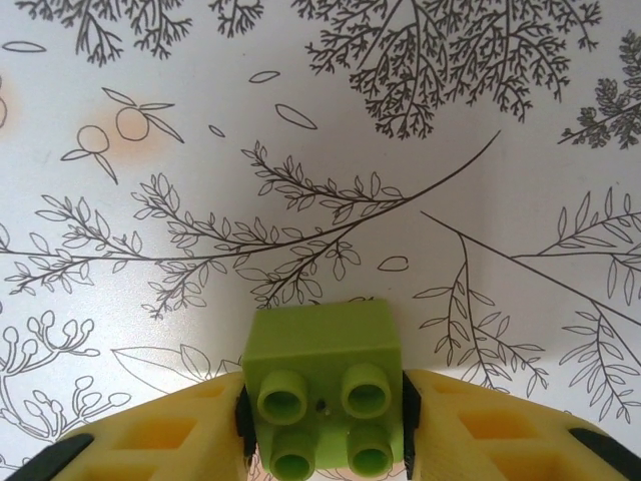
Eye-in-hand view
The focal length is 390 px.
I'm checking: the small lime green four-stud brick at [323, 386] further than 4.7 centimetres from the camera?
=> yes
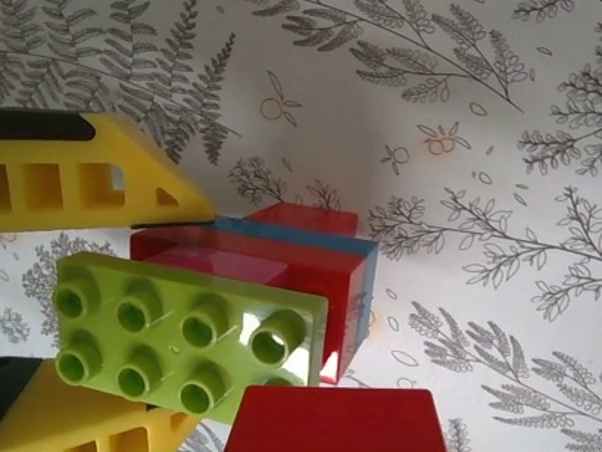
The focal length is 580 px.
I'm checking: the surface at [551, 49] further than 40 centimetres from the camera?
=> no
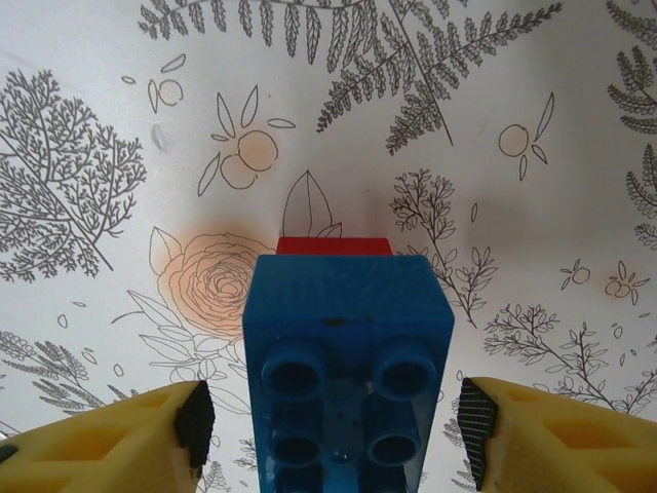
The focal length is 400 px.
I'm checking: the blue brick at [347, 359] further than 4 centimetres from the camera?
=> yes
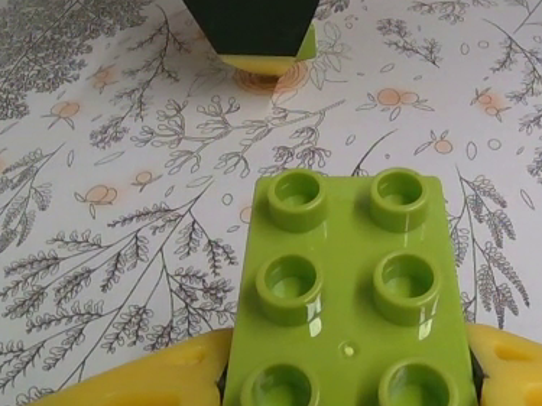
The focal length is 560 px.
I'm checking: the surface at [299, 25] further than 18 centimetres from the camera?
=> yes
